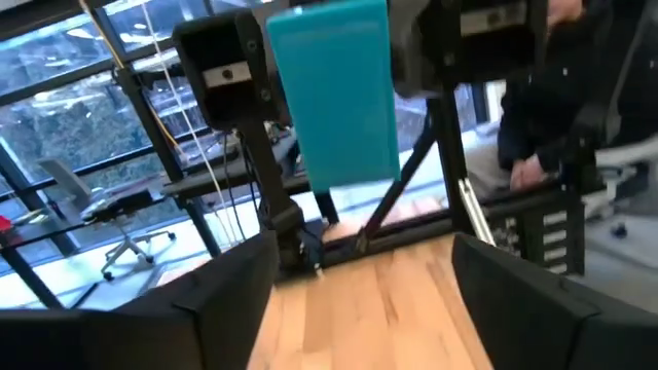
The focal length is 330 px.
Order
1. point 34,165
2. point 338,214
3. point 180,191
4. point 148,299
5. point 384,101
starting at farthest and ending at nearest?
point 34,165
point 180,191
point 338,214
point 384,101
point 148,299

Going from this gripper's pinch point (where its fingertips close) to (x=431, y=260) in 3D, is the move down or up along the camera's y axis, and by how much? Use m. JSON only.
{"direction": "down", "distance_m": 0.116}

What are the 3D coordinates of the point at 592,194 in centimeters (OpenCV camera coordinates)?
(51.7, 1.2, 65.4)

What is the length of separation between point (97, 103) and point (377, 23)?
13.119ft

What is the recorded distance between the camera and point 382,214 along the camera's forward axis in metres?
0.66

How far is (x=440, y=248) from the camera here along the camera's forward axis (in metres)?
0.65

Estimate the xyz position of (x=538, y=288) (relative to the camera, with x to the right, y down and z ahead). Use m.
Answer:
(0.043, 0.021, 0.068)

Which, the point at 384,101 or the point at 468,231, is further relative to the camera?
the point at 468,231

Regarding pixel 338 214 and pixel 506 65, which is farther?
pixel 338 214

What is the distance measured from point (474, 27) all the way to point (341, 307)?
514 millimetres

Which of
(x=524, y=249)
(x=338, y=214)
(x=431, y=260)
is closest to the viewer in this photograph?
(x=431, y=260)

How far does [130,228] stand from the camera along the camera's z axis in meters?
3.55

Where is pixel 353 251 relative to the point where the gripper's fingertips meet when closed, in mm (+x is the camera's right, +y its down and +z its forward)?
(34, 111, 580)

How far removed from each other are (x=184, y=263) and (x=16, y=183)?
2.17m

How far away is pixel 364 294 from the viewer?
23.58 inches

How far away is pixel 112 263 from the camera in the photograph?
3116 mm

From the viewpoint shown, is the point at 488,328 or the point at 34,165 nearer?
the point at 488,328

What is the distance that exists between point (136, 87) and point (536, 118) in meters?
1.42

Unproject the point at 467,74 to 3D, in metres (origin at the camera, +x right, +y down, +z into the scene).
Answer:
(0.073, -0.061, 0.178)

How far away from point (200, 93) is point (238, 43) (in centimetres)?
3.5

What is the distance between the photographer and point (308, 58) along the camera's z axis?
0.11 m

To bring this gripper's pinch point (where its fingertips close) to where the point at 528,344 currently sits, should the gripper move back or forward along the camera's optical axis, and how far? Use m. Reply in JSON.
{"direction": "back", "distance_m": 0.039}

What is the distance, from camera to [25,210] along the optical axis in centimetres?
346.8

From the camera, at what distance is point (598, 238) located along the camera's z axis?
62.80 inches

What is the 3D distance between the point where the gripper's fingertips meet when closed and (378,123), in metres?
0.04

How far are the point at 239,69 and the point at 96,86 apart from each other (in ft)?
12.75

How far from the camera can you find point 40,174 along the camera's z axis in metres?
3.39
